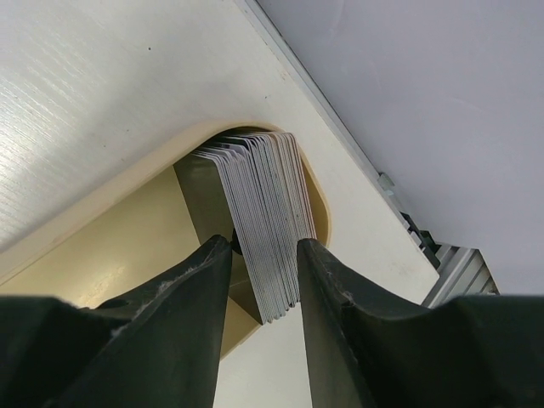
Prompt: Check: the tan oval tray at (x=111, y=255) nearer than 8 cm to camera? True or false?
Response: False.

Prompt: Work out whether point (x=450, y=116) or point (x=246, y=218) is the more distant one. Answer in a sentence.
Response: Of point (x=450, y=116) and point (x=246, y=218), the more remote from the camera is point (x=450, y=116).

Prompt: Point (x=26, y=391) from the tan oval tray at (x=111, y=255), distance? Answer in a sentence.
Response: The direct distance between point (x=26, y=391) and the tan oval tray at (x=111, y=255) works out to 15.8 cm.

